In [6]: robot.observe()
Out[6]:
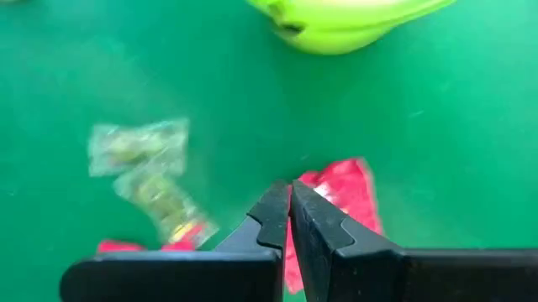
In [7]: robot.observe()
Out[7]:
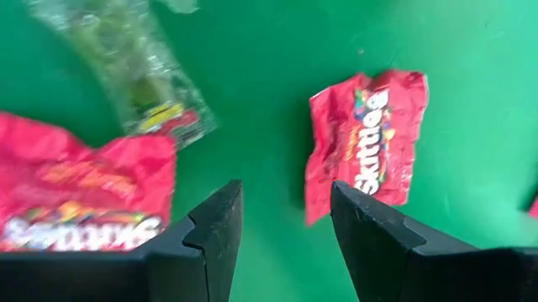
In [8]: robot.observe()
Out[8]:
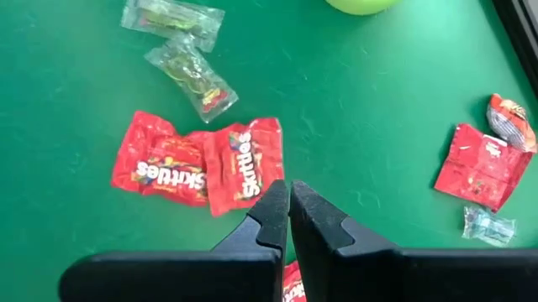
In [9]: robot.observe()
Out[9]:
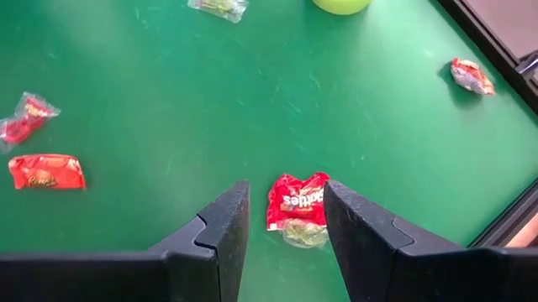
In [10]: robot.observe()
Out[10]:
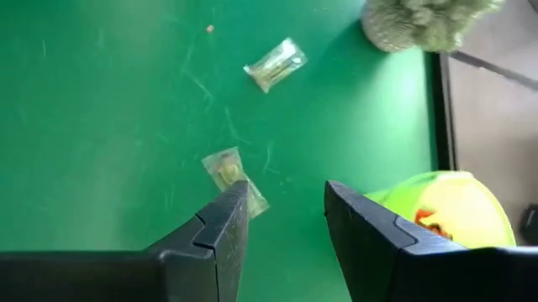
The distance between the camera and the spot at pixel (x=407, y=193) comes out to 24cm.
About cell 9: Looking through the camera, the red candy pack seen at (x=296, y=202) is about 33cm away.
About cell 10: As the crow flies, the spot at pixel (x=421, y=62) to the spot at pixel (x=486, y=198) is 25cm.
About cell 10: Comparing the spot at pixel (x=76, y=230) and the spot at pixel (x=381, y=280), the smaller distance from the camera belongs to the spot at pixel (x=381, y=280).
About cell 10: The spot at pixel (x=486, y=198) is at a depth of 27cm.
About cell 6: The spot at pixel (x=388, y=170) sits 20cm from the camera.
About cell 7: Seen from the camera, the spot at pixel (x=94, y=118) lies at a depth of 12cm.
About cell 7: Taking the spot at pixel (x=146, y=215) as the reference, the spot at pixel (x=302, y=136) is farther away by 2cm.
